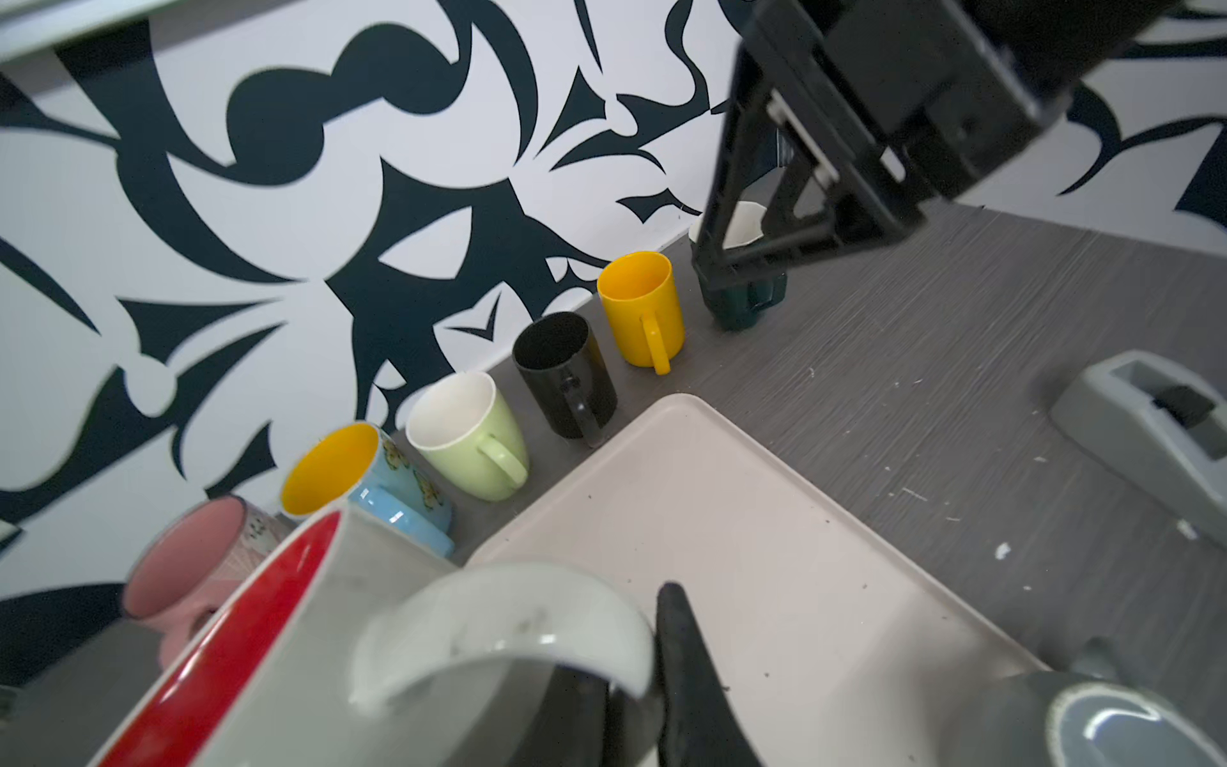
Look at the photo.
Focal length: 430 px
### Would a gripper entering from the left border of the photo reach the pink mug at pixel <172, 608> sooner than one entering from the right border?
yes

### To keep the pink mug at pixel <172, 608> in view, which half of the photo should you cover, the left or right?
right

